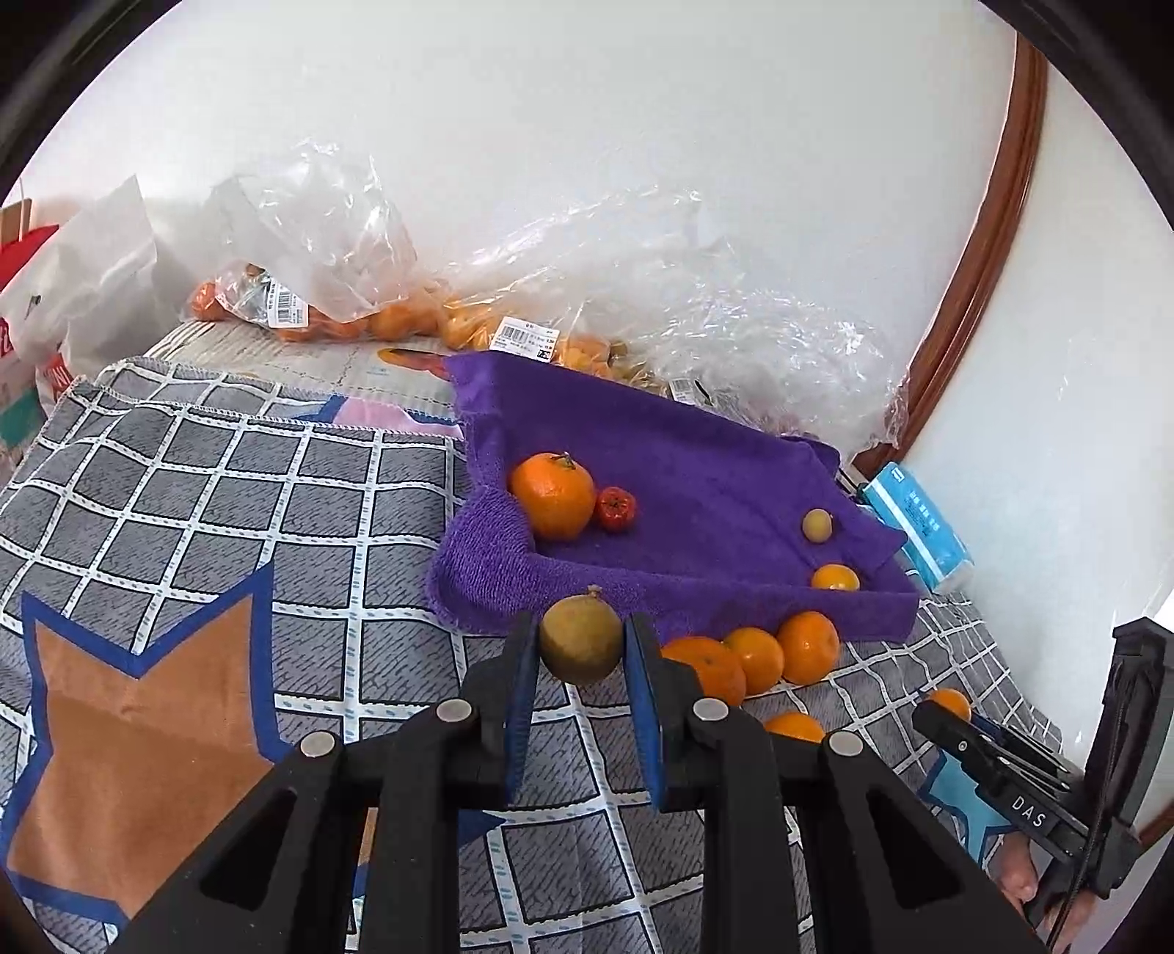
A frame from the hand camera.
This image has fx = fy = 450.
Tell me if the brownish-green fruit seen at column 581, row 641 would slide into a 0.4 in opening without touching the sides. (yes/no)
No.
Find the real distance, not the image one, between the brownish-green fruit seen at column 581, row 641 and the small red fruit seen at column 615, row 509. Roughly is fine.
5 in.
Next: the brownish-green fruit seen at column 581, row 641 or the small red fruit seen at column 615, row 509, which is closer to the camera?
The brownish-green fruit.
